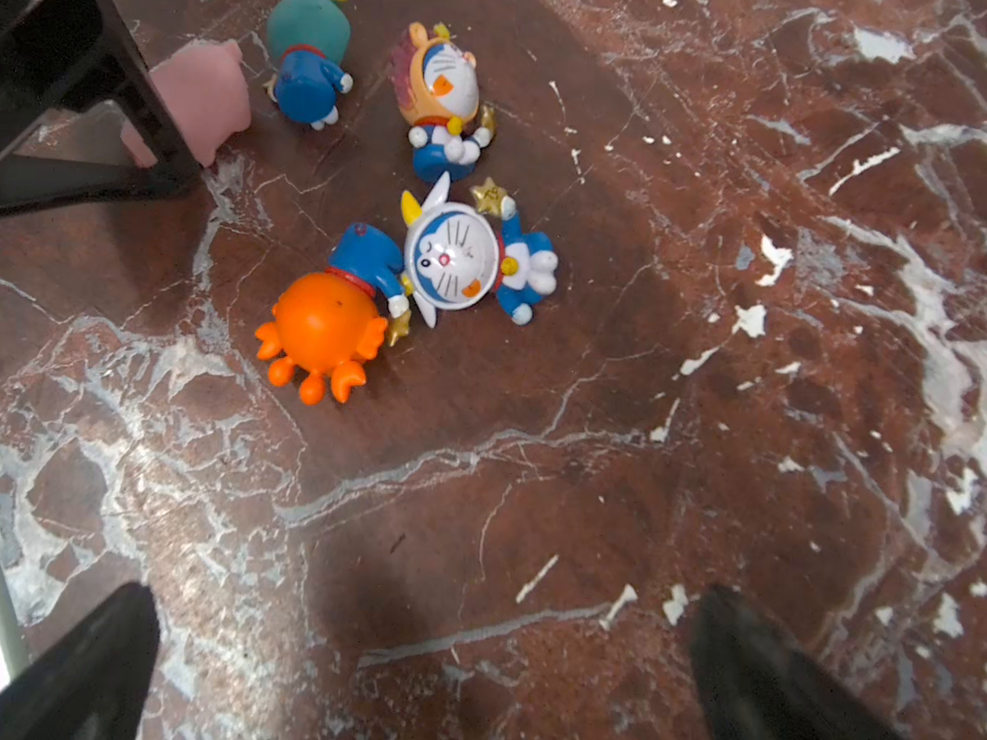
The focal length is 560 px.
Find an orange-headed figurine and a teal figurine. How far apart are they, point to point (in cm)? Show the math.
Orange-headed figurine: at (324, 331), depth: about 15.1 cm
Teal figurine: at (308, 24), depth: about 19.2 cm
Difference across the image: about 9.8 cm
Depth difference = 19.2 - 15.1 = 4.1 cm
Straight-line distance = sqrt(difference across the image^2 + depth difference^2) = sqrt(9.8^2 + 4.1^2) = 10.6 cm
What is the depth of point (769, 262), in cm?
17.9
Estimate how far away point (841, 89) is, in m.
0.203
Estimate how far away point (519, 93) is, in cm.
20.9
